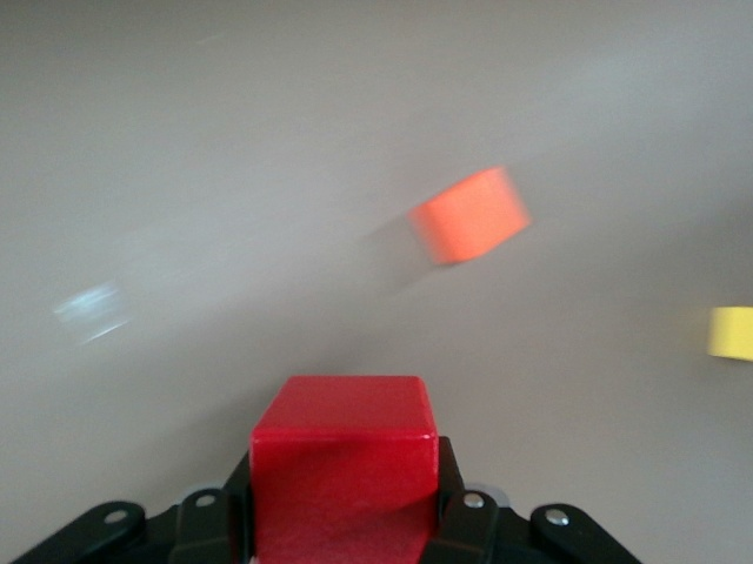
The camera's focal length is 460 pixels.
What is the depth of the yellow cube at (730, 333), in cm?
46.0
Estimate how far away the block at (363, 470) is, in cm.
12.1
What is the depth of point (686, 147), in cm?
44.3
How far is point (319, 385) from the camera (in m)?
0.151
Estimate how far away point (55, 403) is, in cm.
28.9
